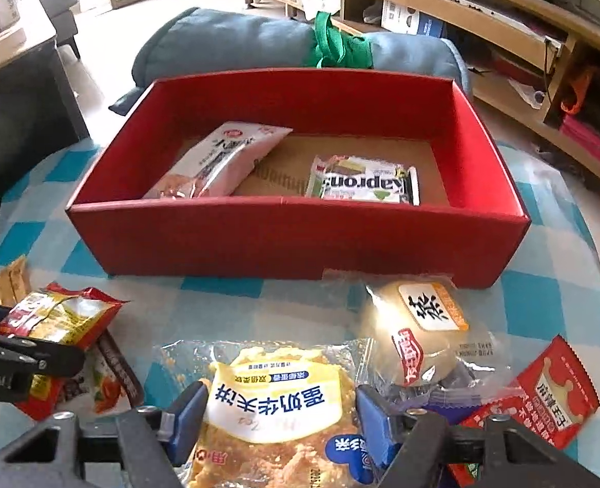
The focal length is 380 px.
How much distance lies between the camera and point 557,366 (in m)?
0.197

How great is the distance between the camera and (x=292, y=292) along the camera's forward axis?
0.246 meters

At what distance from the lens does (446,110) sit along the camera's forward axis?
32.1 cm

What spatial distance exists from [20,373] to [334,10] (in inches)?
51.54

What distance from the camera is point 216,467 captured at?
10.6 centimetres

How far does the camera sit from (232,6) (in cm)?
166.9

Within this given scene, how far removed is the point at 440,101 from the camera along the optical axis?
1.060ft

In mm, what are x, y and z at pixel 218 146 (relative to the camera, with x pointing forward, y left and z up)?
(321, 69, 87)

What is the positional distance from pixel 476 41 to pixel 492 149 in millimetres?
902

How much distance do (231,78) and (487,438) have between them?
13.36 inches

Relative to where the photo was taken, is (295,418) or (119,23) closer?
(295,418)

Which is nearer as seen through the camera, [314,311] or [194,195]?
[314,311]

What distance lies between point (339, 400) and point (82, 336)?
0.149 meters

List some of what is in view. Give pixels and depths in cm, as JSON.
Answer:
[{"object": "red packet", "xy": [537, 398], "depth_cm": 18.1}, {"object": "dark flat packet", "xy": [111, 377], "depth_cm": 19.0}]

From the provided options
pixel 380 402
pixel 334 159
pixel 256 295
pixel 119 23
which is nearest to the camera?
pixel 380 402

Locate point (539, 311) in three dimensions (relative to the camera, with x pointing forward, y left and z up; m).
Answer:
(0.235, -0.174, -0.042)

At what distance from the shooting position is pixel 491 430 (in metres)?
0.074

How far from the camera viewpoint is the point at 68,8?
1.165m
